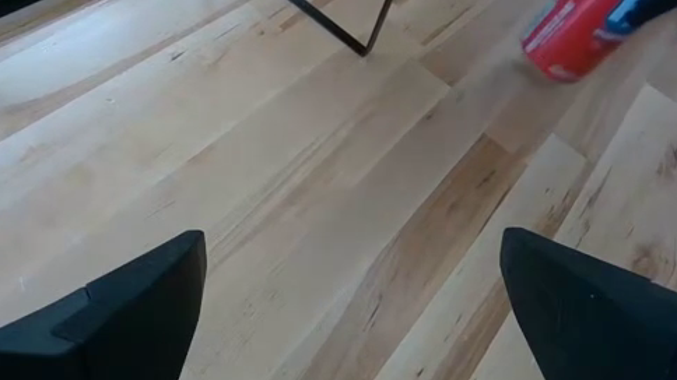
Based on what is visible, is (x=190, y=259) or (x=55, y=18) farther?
(x=55, y=18)

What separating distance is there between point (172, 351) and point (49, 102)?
0.912 feet

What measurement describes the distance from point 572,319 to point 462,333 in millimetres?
221

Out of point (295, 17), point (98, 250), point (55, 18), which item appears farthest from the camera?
point (295, 17)

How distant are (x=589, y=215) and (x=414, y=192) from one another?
143mm

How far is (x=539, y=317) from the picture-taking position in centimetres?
9.4

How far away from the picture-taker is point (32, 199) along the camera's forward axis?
10.35 inches

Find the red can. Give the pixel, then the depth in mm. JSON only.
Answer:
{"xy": [590, 10], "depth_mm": 341}

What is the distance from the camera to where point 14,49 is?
0.305m

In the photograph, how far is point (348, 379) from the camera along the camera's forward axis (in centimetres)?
26.1

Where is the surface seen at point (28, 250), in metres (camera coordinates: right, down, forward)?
(-0.177, 0.035, 0.249)

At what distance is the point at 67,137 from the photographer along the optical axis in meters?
0.286

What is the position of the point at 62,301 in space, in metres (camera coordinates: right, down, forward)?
(-0.044, 0.018, 0.070)

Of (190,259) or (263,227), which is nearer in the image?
(190,259)

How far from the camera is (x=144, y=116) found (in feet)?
1.005

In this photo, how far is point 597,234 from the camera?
1.161 feet

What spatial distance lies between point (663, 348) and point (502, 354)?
0.246 m

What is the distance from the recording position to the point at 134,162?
28.9cm
